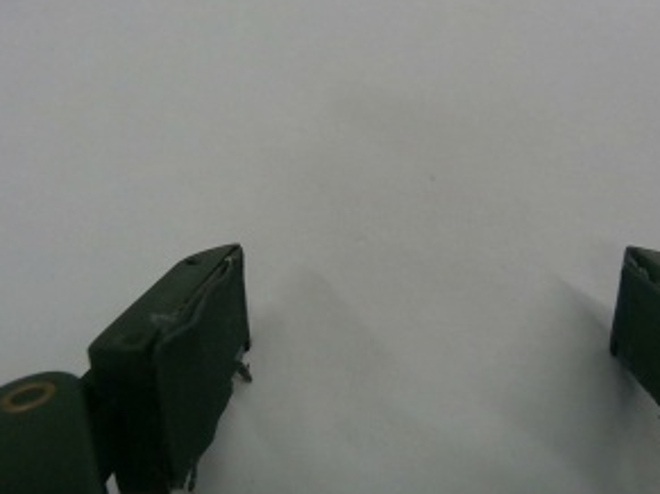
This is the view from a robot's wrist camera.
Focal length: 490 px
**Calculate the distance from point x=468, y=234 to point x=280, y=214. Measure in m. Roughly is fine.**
0.05

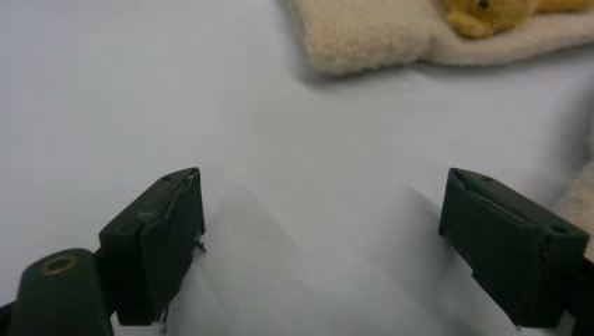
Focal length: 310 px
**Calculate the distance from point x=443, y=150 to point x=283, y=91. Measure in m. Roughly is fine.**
0.07

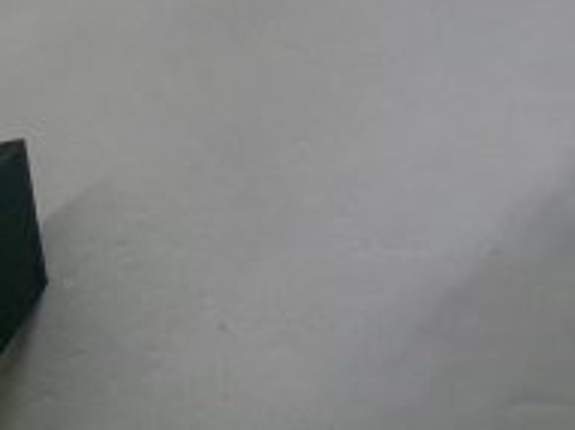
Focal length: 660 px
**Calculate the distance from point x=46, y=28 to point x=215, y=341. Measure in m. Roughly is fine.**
0.06

